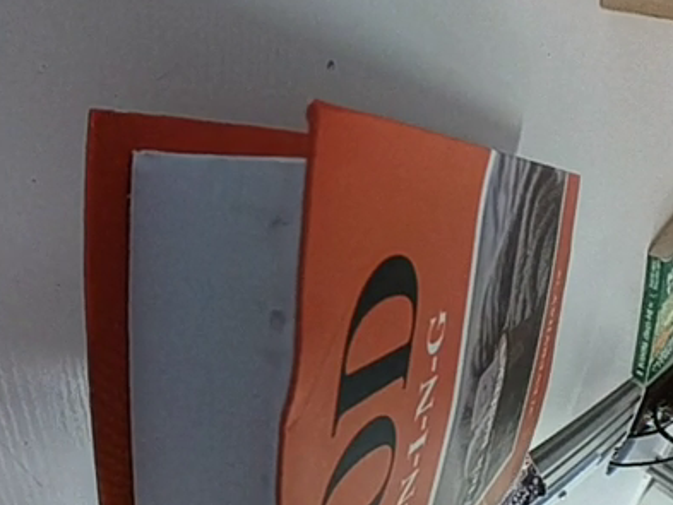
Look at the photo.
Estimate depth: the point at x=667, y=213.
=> 52.6 centimeters.
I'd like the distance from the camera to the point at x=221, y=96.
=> Close to 20.2 centimeters.
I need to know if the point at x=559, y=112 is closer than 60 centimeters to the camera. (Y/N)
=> Y
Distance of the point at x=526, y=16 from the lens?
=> Close to 28.9 centimeters.
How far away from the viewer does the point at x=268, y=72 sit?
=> Estimated at 21.0 centimeters.
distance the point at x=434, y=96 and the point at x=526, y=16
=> Best guess: 8.3 centimeters.
